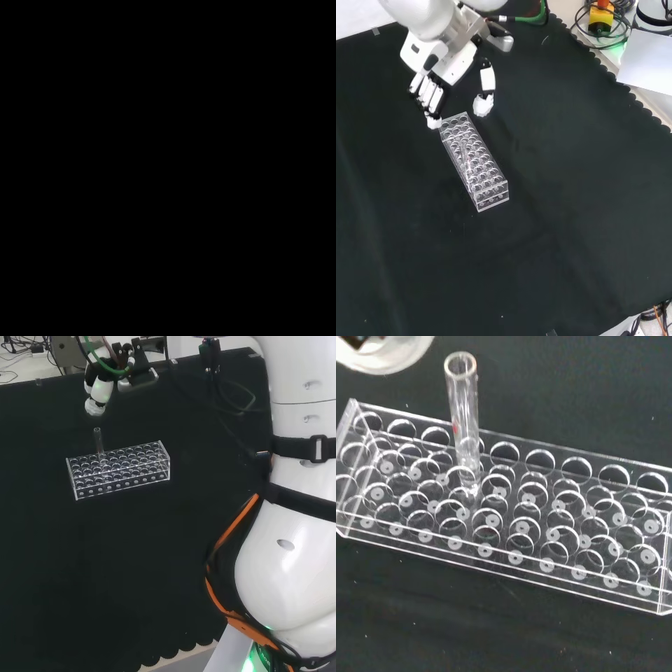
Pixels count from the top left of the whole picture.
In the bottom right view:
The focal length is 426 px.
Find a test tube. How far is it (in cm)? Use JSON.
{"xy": [463, 420], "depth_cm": 23.9}
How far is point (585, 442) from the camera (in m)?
0.365
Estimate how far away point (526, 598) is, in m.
0.317
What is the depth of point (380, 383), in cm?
38.9
